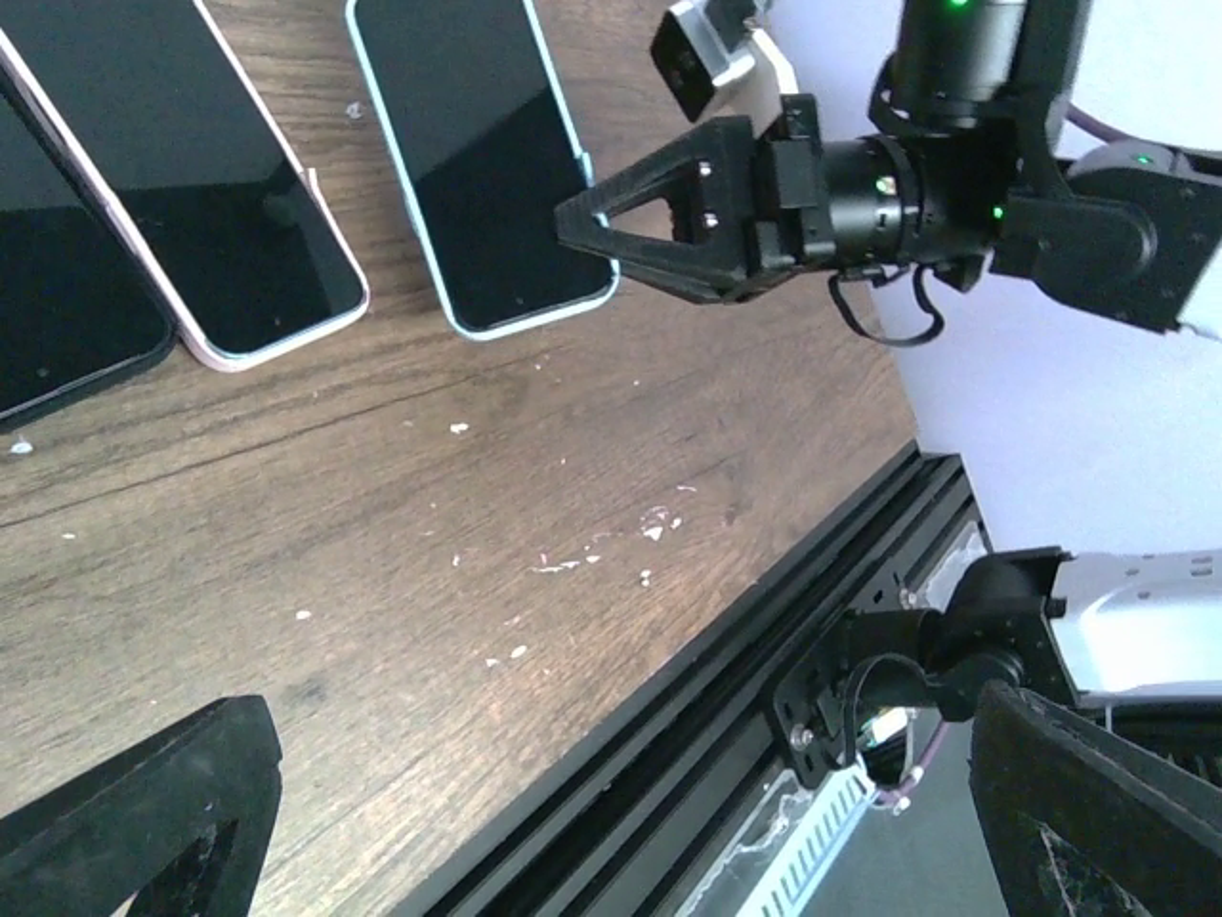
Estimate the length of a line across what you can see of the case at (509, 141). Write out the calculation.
Real size ≈ 7.6 cm
Opposite edges: (400, 178), (569, 122)
Apparent size = √((569 − 400)² + (178 − 122)²) = 178 px
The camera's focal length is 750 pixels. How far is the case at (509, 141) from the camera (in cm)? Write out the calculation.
Distance = focal length × real size / apparent size = 750 × 7.6 / 178 = 32.0 cm
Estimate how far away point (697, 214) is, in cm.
31.2
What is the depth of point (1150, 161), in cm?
28.8
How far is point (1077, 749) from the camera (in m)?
0.073
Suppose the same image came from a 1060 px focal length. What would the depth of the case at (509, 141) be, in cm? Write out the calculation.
Distance = focal length × real size / apparent size = 1060 × 7.6 / 178 = 45.3 cm
